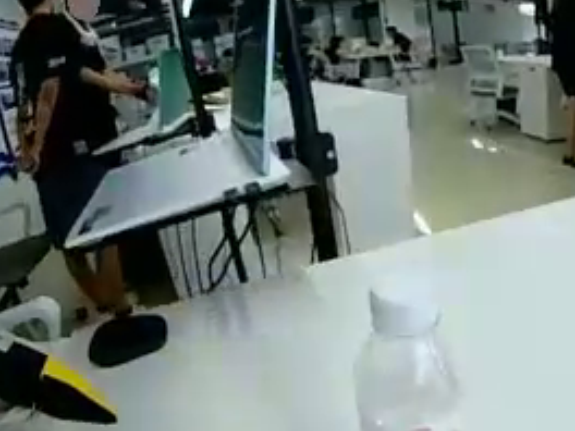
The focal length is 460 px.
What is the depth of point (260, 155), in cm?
49.0
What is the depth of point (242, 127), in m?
0.616
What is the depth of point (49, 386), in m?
0.204
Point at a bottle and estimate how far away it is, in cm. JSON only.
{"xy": [406, 379], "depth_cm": 21.5}
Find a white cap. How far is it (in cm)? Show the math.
Location: (401, 303)
Edge pixels: (371, 306), (436, 306)
Span in pixels = 436 − 371 = 65 px
Real span ≈ 3.0 cm
Distance = focal length × real span ÷ span in pixels = 460 × 3.0 ÷ 65 = 21.2 cm
